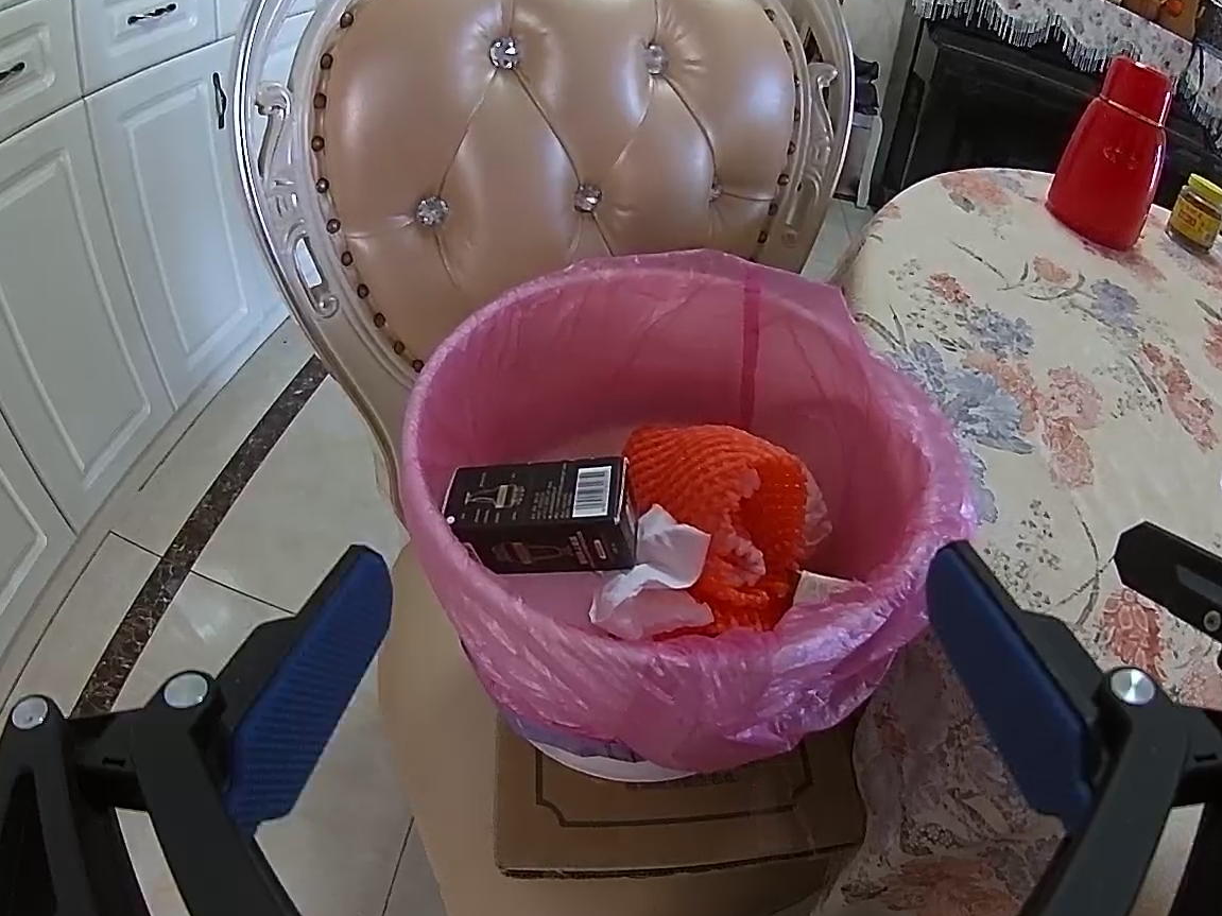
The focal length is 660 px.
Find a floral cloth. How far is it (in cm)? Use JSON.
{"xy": [1141, 415], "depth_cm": 39.6}
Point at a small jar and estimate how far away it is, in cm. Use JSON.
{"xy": [1200, 213], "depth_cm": 72.2}
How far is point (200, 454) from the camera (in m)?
1.183
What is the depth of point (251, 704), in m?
0.065
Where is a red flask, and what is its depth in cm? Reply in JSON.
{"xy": [1115, 155], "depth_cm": 61.5}
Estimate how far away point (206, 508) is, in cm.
108.4
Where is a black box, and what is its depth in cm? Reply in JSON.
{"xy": [547, 511], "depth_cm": 27.9}
